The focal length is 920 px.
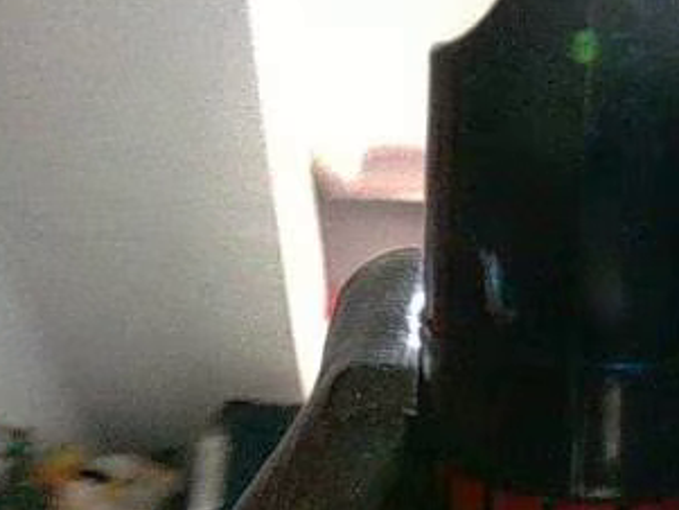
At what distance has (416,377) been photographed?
6.6 centimetres

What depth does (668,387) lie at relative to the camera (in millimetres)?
57

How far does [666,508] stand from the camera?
58 millimetres

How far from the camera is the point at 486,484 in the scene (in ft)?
0.198

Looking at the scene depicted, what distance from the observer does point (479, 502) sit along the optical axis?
61 mm

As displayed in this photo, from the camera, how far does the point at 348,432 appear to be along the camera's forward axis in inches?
2.46
